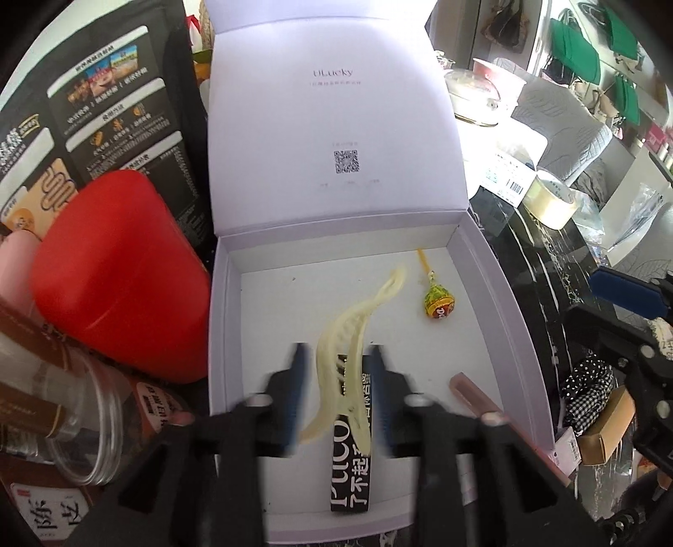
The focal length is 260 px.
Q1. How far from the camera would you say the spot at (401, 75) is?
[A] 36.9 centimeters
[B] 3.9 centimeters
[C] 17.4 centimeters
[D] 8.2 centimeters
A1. C

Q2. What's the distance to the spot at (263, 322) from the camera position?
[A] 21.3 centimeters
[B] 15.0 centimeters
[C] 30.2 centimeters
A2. A

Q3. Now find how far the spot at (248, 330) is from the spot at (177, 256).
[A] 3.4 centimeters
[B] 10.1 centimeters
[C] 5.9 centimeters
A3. B

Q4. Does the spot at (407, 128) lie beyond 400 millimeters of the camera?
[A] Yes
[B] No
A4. B

